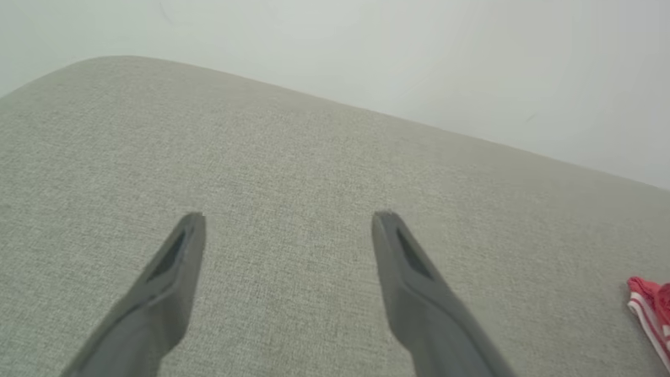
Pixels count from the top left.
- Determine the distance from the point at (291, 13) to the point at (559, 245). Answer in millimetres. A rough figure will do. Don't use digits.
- Four hundred seventy-seven millimetres
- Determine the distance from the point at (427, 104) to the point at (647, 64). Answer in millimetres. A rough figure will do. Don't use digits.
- Three hundred eight millimetres
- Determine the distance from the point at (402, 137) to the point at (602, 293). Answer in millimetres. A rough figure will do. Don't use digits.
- Two hundred twenty-one millimetres
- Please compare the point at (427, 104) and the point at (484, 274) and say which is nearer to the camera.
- The point at (484, 274)
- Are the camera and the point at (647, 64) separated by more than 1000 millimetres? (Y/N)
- N
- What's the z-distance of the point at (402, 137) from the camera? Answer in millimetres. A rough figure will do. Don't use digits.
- Four hundred thirty-eight millimetres
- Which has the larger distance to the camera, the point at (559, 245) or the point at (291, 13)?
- The point at (291, 13)
